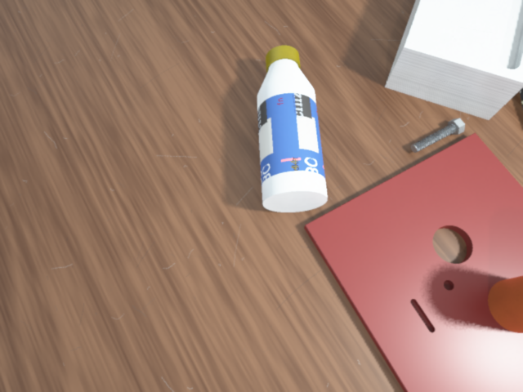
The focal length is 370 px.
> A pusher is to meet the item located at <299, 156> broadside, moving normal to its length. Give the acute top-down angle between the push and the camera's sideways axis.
0 deg
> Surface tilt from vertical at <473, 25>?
90 deg
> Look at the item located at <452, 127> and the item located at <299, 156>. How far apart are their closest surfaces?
8 cm
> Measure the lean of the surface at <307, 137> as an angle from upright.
61 deg
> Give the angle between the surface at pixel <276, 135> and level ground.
28 deg
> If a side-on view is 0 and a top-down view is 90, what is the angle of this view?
70 deg
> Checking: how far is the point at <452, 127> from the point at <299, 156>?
15 cm
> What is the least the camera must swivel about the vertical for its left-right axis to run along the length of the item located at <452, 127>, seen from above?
28 deg
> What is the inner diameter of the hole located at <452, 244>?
3 cm
